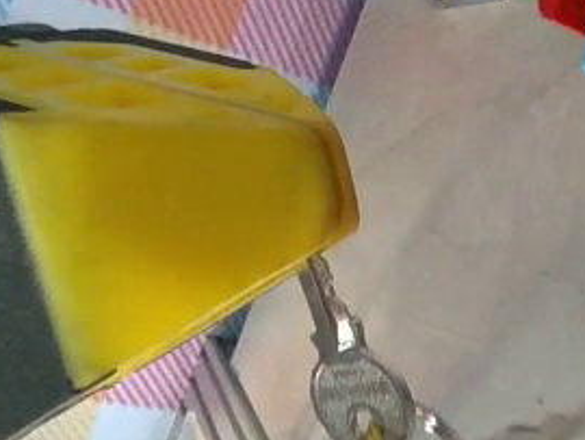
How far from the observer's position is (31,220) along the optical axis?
104mm

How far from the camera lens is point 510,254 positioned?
443 millimetres

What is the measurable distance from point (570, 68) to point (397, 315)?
190mm

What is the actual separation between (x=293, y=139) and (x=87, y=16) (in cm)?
65.4

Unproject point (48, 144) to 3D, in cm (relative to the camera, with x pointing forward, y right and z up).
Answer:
(10.2, -2.8, 0.9)

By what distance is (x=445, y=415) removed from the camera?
1.516ft

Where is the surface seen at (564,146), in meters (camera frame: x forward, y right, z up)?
(0.422, 0.140, 0.038)

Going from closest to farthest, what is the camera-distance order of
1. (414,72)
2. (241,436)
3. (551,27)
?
(551,27)
(414,72)
(241,436)

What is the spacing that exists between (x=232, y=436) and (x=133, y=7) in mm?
366

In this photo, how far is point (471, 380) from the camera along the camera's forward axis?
44.8 centimetres

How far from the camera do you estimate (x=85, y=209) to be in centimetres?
10.3

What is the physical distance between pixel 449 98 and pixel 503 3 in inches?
2.77

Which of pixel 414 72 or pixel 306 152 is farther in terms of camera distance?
pixel 414 72

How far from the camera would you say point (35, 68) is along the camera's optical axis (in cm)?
12.9

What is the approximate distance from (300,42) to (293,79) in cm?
3.4

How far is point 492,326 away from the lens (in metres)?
0.443

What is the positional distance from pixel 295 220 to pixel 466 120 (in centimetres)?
42.6

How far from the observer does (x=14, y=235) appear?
4.19 inches

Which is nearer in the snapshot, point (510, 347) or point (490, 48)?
point (510, 347)

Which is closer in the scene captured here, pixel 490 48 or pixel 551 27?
pixel 551 27

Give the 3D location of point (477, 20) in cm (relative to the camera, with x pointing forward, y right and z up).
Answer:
(53.1, 11.9, 12.8)

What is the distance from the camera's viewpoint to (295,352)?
0.659m

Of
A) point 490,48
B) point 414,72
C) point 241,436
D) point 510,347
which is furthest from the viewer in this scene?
point 241,436
